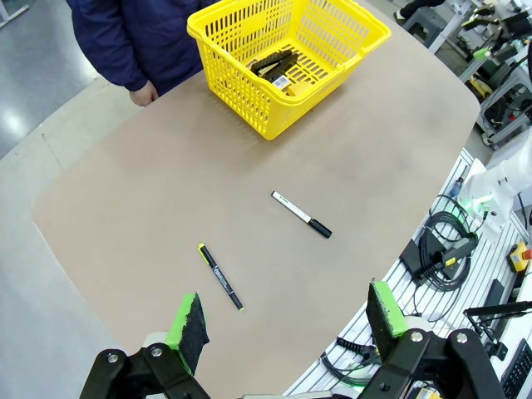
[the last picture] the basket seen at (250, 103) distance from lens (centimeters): 51.4
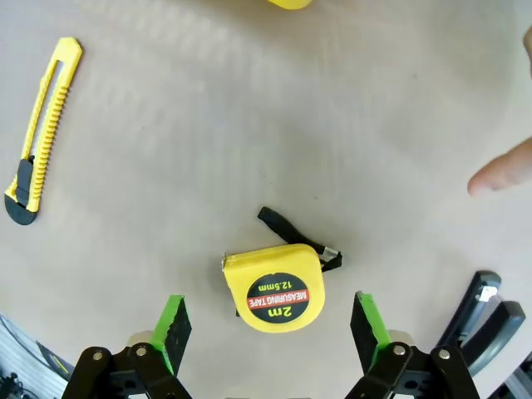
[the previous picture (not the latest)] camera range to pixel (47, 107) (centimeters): 148.0
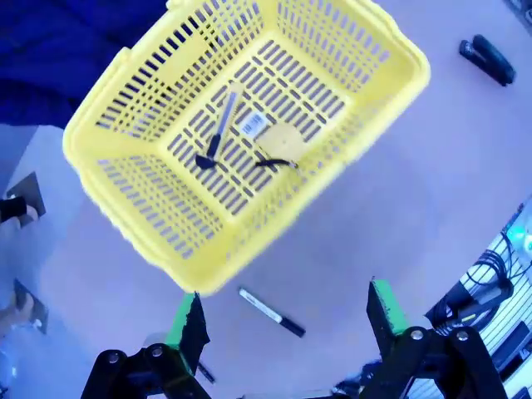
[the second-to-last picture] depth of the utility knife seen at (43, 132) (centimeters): 16.1
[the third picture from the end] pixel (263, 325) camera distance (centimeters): 49.5
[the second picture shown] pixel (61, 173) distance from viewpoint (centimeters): 17.8
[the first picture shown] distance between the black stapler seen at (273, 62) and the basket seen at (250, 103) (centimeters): 19.5
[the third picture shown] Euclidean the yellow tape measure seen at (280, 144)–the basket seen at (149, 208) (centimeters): 20.5
